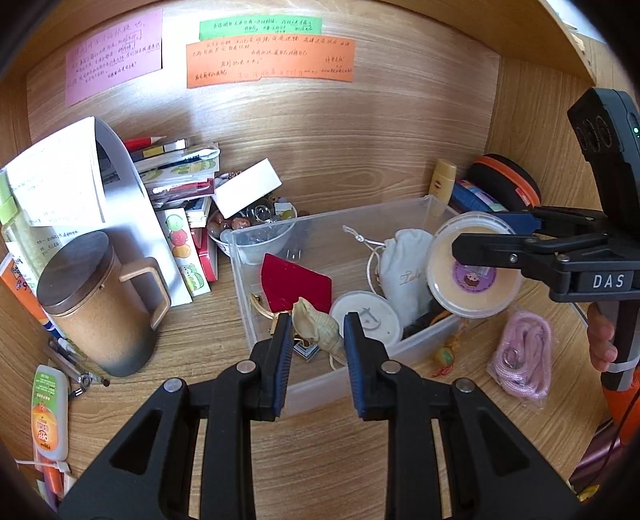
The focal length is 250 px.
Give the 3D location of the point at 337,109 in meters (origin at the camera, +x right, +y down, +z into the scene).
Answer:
(0.023, -0.200, 0.284)

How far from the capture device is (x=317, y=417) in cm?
16.5

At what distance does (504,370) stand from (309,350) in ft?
0.612

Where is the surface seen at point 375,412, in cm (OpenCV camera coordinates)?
(1.7, 4.8, 6.5)

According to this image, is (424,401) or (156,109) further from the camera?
(156,109)

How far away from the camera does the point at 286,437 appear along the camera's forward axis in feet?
0.493

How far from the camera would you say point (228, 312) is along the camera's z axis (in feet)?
0.791

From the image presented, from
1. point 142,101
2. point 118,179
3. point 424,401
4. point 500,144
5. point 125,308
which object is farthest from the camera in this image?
point 500,144

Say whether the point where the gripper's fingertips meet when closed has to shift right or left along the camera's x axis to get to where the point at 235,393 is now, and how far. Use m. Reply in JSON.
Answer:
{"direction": "left", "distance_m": 0.025}

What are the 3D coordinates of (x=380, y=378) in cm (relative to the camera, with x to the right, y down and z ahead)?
(2.1, 4.1, 7.5)

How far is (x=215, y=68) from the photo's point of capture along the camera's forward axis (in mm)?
200

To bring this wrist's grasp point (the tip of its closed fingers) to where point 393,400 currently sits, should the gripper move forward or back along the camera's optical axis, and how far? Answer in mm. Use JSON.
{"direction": "back", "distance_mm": 65}

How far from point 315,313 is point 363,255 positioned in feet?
0.641

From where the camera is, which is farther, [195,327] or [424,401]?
[195,327]

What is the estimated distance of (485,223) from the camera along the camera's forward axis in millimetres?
117

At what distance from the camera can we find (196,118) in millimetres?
233

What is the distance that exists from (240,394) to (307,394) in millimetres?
86

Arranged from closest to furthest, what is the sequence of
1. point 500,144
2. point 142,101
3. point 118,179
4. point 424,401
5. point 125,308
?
point 424,401 < point 118,179 < point 125,308 < point 142,101 < point 500,144

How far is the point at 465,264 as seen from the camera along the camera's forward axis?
4.94 inches

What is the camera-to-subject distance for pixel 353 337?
0.324 feet

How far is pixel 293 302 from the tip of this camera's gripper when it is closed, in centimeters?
8.2

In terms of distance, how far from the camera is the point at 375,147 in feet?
1.107

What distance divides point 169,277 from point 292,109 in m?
0.245

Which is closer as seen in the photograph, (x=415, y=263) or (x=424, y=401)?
(x=424, y=401)

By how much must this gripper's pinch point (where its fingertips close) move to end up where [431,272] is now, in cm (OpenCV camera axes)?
(6.9, -2.6, 1.1)

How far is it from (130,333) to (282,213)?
0.209 meters

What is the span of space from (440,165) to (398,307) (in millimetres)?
275
